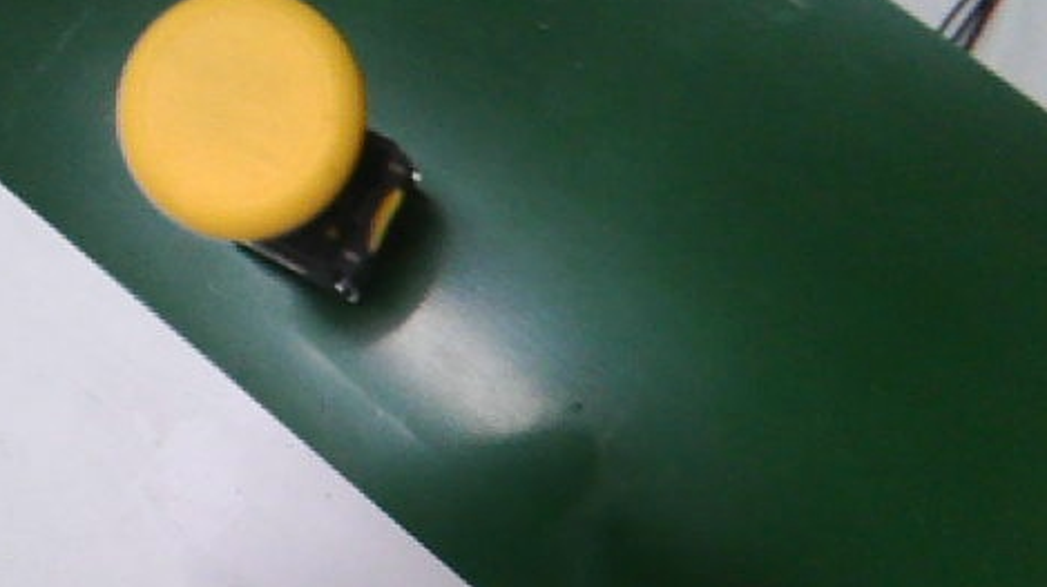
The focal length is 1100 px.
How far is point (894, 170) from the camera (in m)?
0.223
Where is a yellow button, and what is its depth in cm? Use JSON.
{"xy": [244, 88], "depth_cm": 14.2}
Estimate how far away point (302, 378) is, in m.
0.236
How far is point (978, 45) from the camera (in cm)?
27.9
